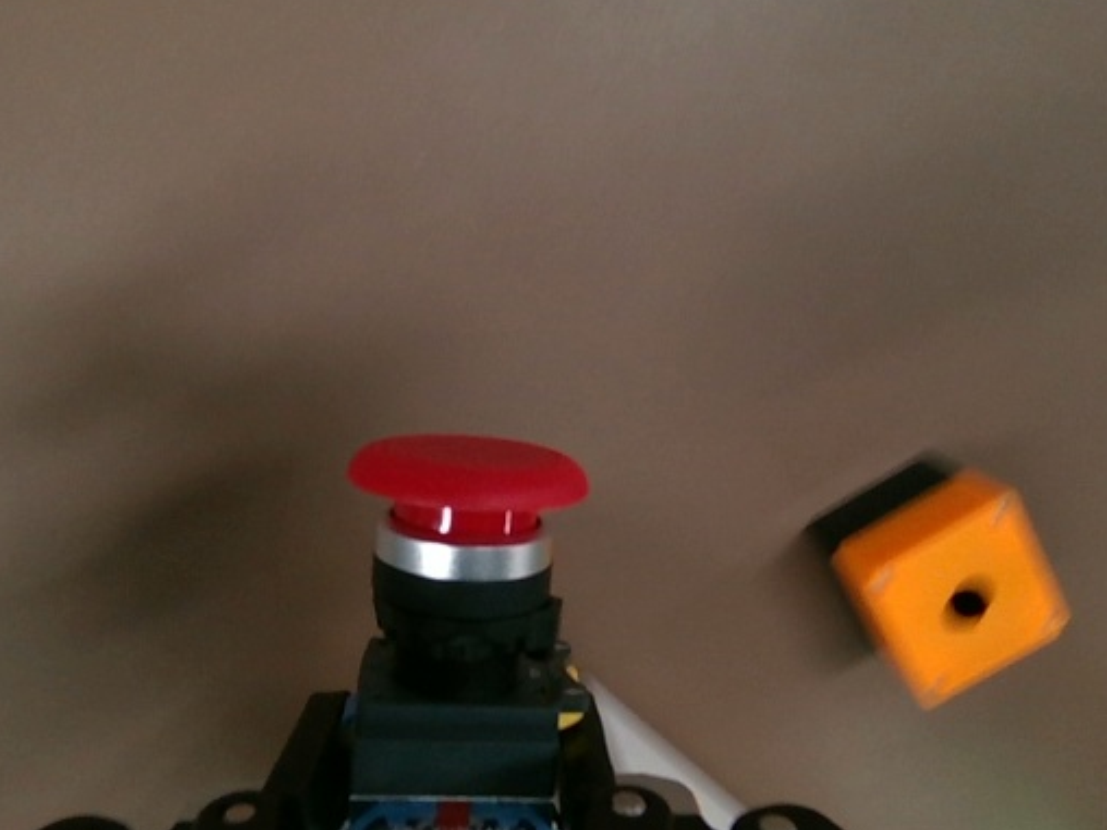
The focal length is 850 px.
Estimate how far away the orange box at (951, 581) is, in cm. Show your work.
Real size: about 9.9 cm
Endpoints: (891, 476), (1002, 669)
Size in pixels = sqrt((1002 - 891)^2 + (669 - 476)^2) = 223 px
Distance from the camera = focal length * real size / size in pixels = 850 * 9.9 / 223 = 37.7 cm
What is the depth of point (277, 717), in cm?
42.0
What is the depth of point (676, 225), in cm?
37.6
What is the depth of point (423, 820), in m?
0.130
